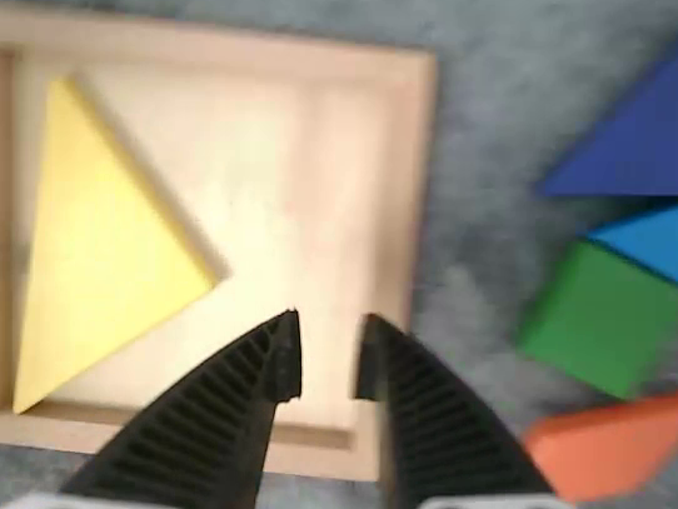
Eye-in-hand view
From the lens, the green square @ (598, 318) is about 16 centimetres away.
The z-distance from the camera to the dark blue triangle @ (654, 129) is 15 centimetres.
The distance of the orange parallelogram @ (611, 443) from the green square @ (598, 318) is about 4 centimetres.
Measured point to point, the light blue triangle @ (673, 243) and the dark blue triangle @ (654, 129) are 3 centimetres apart.
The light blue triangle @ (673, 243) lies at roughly 15 centimetres from the camera.
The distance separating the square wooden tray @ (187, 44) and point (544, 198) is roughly 11 centimetres.
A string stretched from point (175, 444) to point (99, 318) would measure 9 centimetres.
